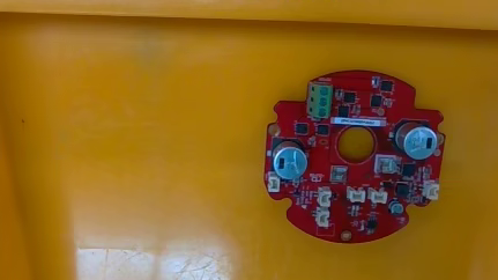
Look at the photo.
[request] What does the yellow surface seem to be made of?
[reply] It looks like smooth, slightly shiny plastic.
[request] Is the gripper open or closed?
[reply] Can't tell, no gripper is visible.
[request] What is the depth value of the object near (352,155)?
[reply] 23.5 cm
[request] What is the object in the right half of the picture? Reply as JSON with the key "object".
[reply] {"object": "circuit board"}
